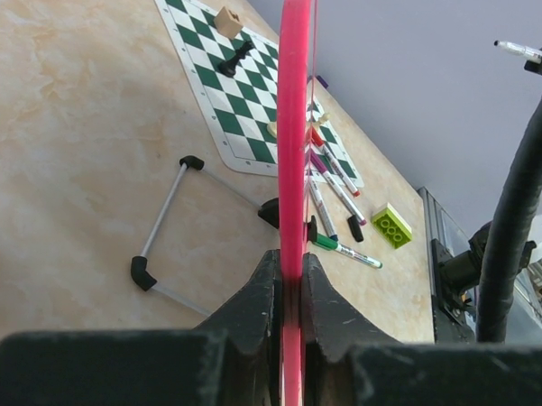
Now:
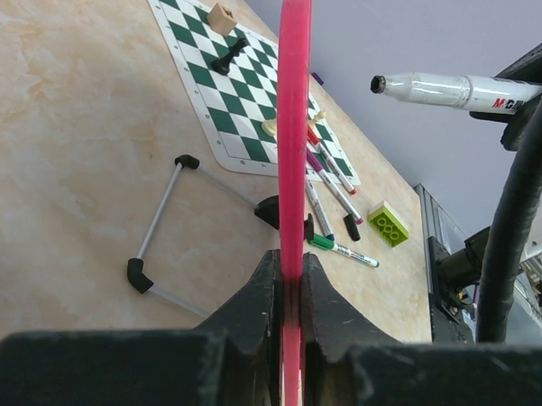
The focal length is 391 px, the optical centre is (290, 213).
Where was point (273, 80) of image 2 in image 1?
[276, 82]
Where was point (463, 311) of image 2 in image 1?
[466, 313]
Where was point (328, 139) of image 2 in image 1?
[332, 141]
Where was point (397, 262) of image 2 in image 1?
[400, 264]
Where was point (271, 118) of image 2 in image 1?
[275, 120]
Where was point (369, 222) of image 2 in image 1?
[372, 223]
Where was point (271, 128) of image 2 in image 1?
[275, 129]
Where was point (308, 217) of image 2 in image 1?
[312, 218]
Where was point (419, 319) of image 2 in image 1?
[422, 321]
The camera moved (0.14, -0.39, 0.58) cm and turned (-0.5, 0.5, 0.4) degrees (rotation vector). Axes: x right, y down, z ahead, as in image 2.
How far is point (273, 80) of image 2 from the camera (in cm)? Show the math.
Same point in image 1: (276, 82)
Lens distortion: small
With the camera's turn undone = (276, 82) rotated by (0.5, -0.5, -0.4) degrees = (272, 78)
Parallax in y = 78 - 80 = -2 px, too small to triangulate
Depth by eye ≈ 65.3 cm
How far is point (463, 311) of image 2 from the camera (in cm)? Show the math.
Same point in image 1: (466, 313)
Lens distortion: small
With the camera's turn undone = (466, 313) rotated by (0.5, -0.5, -0.4) degrees = (462, 308)
Parallax in y = 308 - 311 = -3 px, too small to triangulate
Depth by eye ≈ 68.0 cm
